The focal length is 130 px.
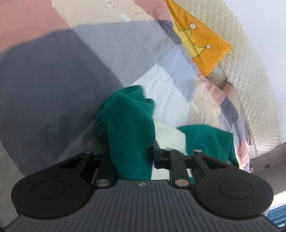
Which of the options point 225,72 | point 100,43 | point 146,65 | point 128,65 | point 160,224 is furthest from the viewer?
point 225,72

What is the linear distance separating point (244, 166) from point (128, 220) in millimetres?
1110

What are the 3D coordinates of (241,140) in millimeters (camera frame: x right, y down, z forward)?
(651, 190, 701)

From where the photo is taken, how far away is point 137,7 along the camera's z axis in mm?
450

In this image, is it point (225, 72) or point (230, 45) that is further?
point (225, 72)

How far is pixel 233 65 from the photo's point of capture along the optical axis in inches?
31.34

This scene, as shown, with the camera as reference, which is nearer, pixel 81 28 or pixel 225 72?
pixel 81 28

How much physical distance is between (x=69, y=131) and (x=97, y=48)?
163 millimetres

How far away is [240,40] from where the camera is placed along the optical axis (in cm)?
68.6

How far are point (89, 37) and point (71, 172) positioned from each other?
0.797ft

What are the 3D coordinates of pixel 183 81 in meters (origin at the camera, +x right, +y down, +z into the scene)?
(0.139, -0.104, 0.439)

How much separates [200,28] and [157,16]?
0.340m

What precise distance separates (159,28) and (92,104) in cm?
49.7

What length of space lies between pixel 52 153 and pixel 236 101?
107.0 cm

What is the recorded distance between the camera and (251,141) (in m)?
0.989

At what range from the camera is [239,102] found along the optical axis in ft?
2.811

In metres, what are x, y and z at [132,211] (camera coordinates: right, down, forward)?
(-0.004, 0.039, 0.042)

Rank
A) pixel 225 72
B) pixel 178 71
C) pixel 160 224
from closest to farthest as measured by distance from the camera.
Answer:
pixel 160 224
pixel 178 71
pixel 225 72

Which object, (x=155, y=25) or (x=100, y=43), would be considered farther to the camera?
(x=155, y=25)

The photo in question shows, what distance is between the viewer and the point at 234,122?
684 mm

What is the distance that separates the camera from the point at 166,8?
545 millimetres

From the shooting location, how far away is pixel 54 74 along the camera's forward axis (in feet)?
0.474

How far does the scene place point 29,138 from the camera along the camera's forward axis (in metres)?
0.100
